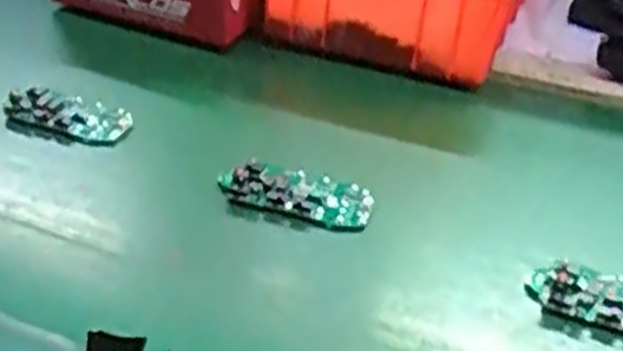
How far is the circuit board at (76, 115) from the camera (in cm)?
61.6
